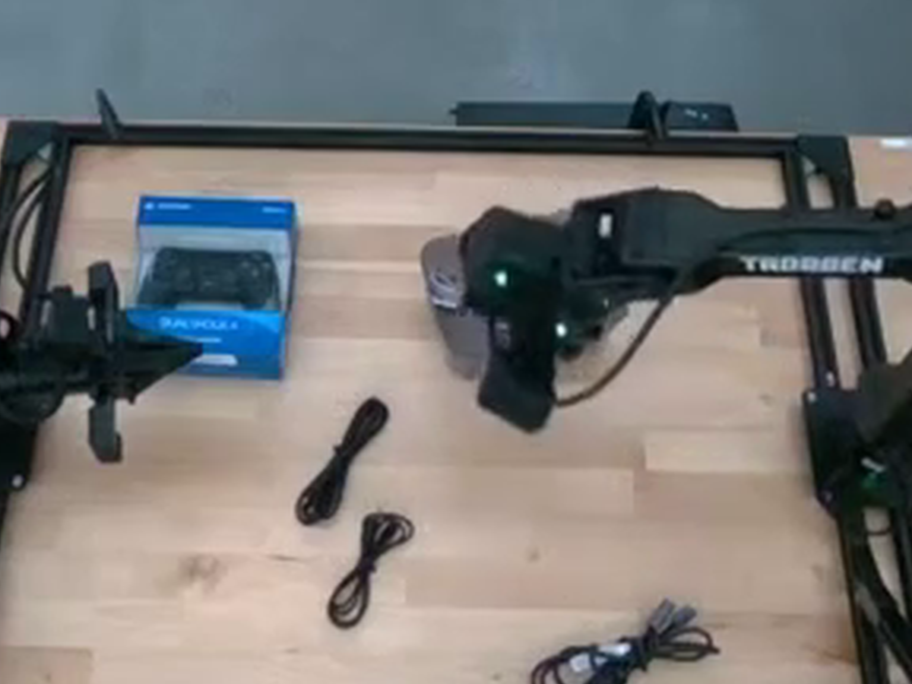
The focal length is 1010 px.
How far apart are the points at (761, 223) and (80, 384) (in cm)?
57.6
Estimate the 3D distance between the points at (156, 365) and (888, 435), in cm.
65.8
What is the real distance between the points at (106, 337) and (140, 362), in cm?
4.9
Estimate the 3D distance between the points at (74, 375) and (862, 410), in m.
0.712
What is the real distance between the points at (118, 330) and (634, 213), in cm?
45.6
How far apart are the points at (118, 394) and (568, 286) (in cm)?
41.5
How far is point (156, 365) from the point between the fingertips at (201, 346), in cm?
4.2
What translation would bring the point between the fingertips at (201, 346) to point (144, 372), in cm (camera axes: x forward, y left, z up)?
-0.6, 5.0, -2.3
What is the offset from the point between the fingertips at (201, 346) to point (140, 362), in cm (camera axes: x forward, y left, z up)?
-2.8, 4.7, -1.3
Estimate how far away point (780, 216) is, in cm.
69.5
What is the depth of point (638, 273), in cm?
70.8
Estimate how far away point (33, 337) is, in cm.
87.7
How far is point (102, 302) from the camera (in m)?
0.920
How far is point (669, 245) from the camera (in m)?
0.702
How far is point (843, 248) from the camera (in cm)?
67.1
